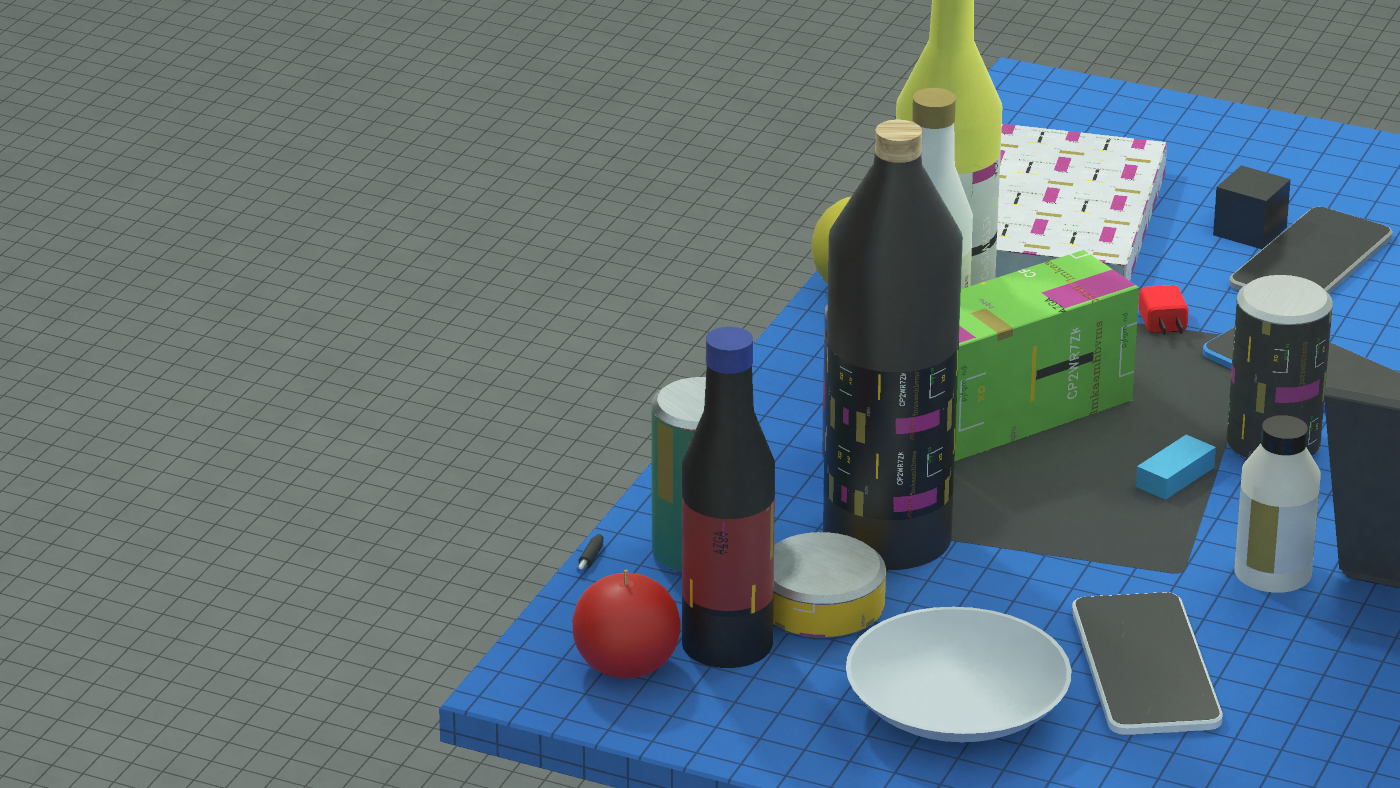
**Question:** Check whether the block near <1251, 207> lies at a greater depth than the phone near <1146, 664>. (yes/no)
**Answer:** yes

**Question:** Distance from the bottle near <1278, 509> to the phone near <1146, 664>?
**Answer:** 0.15 m

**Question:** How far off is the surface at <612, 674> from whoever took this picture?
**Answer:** 2.86 m

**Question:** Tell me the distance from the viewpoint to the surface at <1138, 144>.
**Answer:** 3.47 m

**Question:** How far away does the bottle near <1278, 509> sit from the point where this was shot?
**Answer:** 2.94 m

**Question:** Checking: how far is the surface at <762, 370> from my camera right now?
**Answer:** 3.22 m

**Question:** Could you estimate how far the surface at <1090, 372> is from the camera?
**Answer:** 3.15 m

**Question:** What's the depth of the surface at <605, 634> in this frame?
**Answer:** 2.85 m

